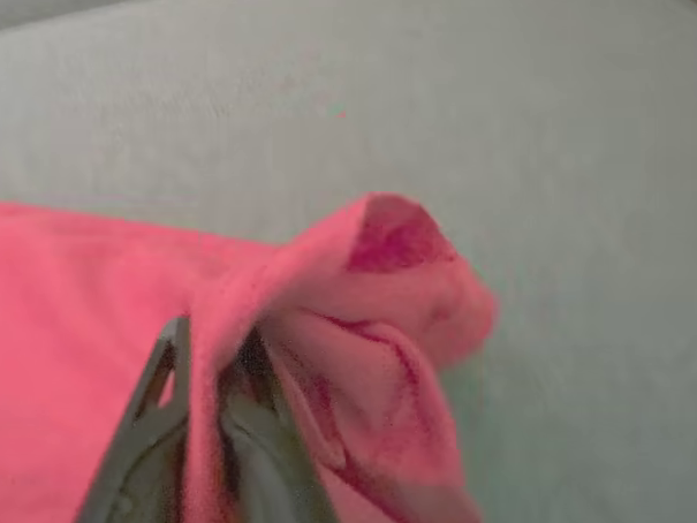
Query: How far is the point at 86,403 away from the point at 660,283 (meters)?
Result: 0.227 meters
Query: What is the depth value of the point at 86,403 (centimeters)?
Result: 15.3 centimeters
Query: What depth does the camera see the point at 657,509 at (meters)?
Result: 0.207 meters
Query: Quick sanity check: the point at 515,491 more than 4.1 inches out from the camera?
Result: yes
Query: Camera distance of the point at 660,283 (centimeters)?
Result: 26.2 centimeters
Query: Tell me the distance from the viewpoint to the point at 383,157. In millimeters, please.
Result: 291 millimeters
